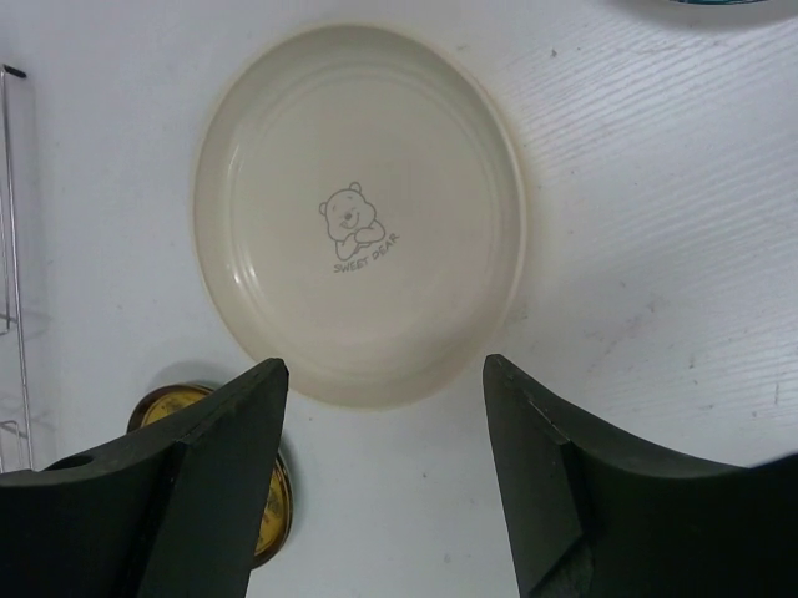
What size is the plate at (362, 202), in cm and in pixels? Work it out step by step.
Actual span ≈ 20.2 cm
Opposite edges: (359, 25), (359, 406)
Span in the image = 406 - 25 = 381 px
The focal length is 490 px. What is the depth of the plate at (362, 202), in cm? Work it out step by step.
Depth = focal length · actual span / span in the image = 490 · 20.2 / 381 = 26.0 cm
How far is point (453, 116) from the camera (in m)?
0.249
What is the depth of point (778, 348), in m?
0.232
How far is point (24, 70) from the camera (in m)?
0.371
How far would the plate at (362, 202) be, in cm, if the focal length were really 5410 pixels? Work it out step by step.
Depth = focal length · actual span / span in the image = 5410 · 20.2 / 381 = 286.8 cm
